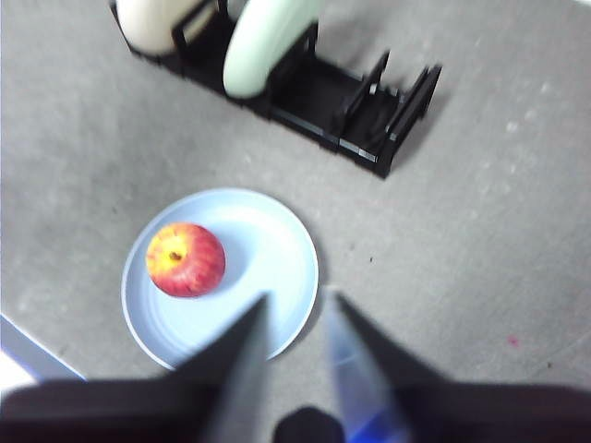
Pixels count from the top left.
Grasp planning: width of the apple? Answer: approximately 7.2 cm
